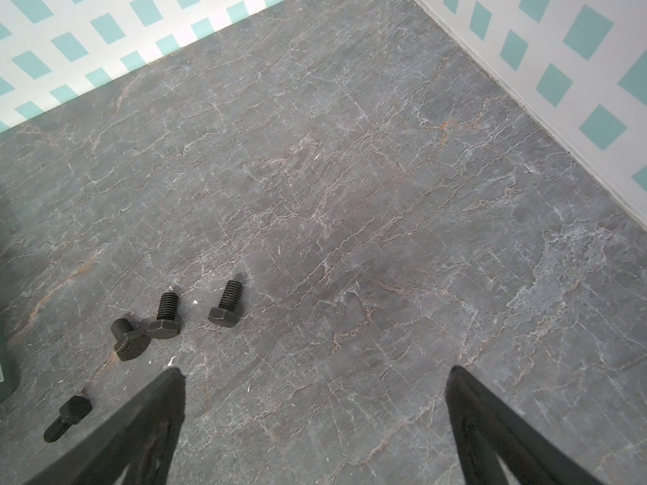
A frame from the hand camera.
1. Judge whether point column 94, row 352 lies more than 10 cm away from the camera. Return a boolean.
True
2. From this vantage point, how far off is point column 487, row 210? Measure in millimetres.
231 mm.
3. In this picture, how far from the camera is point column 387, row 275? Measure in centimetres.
Estimated at 22.5 cm.
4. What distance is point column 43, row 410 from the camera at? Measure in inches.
Maybe 9.0 in.
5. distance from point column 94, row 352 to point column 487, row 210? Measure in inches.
About 14.2 in apart.
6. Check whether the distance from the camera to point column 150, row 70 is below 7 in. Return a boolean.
False
